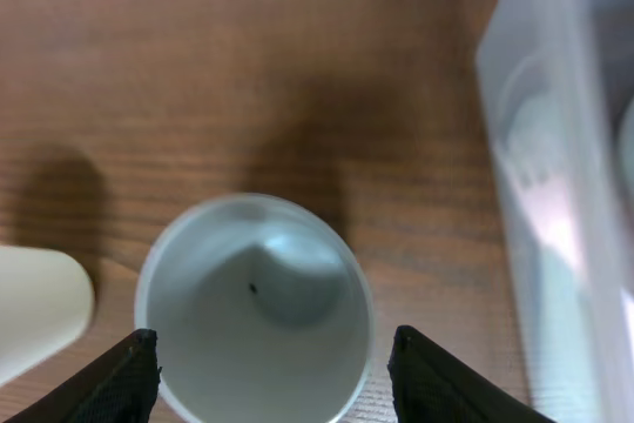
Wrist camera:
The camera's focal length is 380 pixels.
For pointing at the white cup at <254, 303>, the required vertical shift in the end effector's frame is down.
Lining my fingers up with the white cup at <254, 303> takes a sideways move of 0.5 centimeters to the left.
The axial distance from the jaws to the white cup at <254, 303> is 8.4 centimeters.
